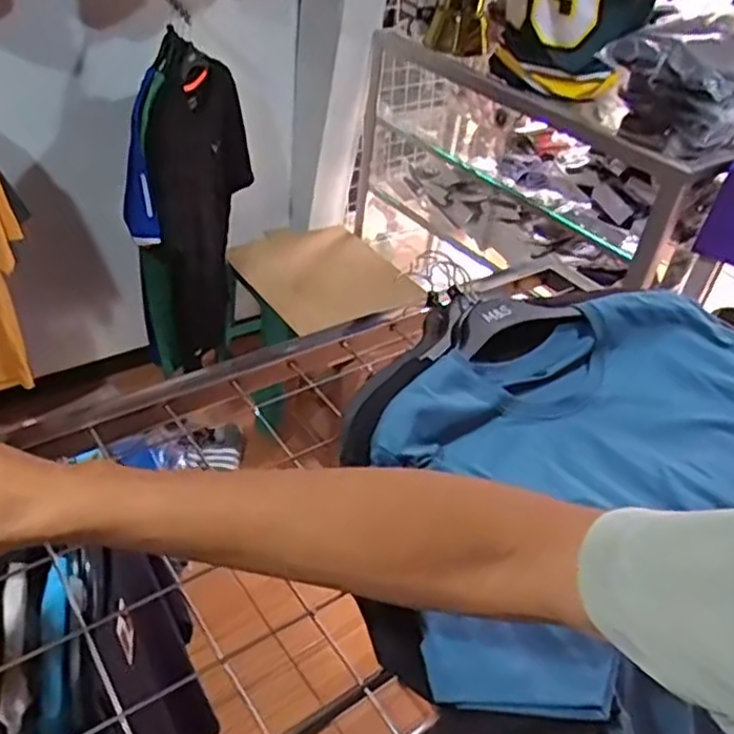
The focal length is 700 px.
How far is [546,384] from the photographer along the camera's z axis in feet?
2.180

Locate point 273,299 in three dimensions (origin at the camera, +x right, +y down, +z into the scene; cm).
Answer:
(-23.8, -17.3, 179.3)

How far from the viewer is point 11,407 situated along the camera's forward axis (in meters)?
2.032

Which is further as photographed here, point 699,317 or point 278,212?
point 278,212

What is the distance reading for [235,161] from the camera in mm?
1705

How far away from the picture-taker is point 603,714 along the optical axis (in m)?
0.424

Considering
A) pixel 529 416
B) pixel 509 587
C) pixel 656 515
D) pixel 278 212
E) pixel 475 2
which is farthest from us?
pixel 278 212

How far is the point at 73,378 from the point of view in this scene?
2067mm

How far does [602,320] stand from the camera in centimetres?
70.6

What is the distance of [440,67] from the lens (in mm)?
1760

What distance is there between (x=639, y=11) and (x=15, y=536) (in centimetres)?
154.2

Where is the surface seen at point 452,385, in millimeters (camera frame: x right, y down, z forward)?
(74, 16, 607)

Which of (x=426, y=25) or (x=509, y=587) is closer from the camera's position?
(x=509, y=587)

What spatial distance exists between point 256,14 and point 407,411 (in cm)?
155.4

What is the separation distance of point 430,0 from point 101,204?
96.0 cm

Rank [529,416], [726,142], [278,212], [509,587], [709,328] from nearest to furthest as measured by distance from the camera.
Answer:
[509,587]
[529,416]
[709,328]
[726,142]
[278,212]

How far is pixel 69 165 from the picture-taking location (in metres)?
1.695

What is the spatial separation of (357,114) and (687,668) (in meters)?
1.886

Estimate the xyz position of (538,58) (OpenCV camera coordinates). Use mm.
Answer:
(383, -687, 1563)

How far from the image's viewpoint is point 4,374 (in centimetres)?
155.1

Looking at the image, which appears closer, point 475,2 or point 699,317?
point 699,317

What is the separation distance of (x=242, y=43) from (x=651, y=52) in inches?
40.86

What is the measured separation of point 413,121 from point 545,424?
179.5cm
